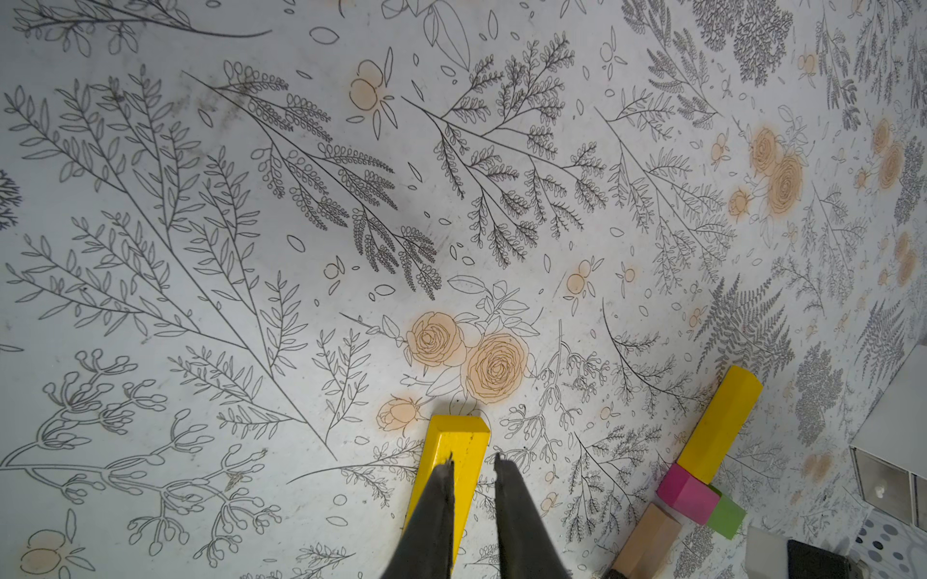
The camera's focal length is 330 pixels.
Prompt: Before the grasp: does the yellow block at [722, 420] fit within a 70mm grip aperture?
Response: yes

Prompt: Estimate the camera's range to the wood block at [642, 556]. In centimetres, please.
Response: The depth is 26.0cm.

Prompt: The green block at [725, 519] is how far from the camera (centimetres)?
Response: Approximately 29.8cm.

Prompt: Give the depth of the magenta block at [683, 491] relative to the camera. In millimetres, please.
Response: Roughly 260mm.

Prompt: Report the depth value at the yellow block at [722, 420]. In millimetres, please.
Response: The yellow block at [722, 420] sits about 262mm away.

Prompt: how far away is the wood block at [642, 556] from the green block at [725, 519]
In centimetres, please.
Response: Somewhere around 10.5cm.

